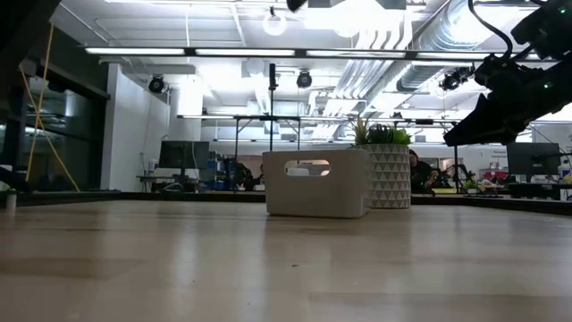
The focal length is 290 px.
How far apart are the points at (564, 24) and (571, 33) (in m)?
0.015
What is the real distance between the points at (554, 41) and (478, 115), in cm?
12.4
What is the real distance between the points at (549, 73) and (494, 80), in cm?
9.6
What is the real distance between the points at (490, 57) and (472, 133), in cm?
11.0
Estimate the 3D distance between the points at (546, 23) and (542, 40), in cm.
2.1
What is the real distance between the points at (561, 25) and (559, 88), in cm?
8.1
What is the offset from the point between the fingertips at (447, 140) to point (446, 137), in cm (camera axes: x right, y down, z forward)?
-1.0, -0.4, -1.6
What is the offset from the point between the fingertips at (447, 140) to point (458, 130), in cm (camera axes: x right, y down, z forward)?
0.1, -1.4, -2.8
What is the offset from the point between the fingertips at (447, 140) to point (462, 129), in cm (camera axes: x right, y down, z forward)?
0.5, -1.5, -3.2
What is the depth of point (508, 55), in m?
0.404
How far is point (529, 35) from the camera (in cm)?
40.6
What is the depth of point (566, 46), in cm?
38.4
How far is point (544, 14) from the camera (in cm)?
38.4
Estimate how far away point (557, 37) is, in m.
0.381
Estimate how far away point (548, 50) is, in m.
0.392
